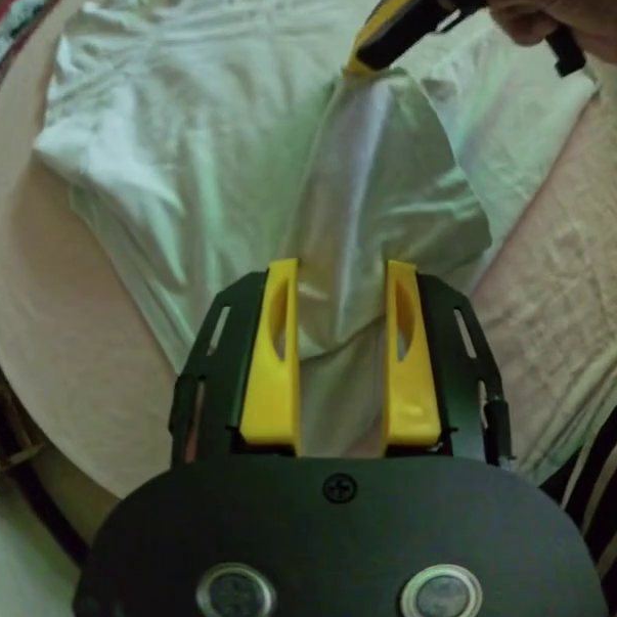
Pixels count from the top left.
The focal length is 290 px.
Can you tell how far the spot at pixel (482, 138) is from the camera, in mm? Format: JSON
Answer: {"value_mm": 148}
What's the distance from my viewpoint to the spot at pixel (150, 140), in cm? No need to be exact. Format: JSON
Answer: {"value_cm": 16}
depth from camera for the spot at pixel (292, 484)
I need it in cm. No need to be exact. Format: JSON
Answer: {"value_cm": 5}
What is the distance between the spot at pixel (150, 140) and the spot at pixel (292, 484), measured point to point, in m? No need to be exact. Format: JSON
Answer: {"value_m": 0.21}
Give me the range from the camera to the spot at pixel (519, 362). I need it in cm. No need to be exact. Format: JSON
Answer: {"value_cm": 16}
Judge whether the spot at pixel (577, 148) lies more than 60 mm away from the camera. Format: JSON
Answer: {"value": true}
